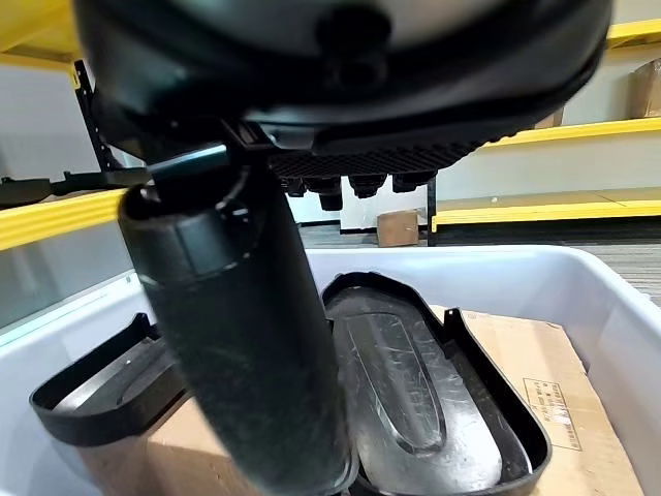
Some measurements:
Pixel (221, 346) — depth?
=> The depth of pixel (221, 346) is 2.5 in.
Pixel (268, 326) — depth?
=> The depth of pixel (268, 326) is 2.6 in.
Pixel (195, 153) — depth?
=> The depth of pixel (195, 153) is 2.4 in.
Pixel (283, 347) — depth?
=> The depth of pixel (283, 347) is 2.7 in.
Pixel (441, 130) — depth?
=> The depth of pixel (441, 130) is 2.3 in.
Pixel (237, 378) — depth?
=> The depth of pixel (237, 378) is 2.7 in.
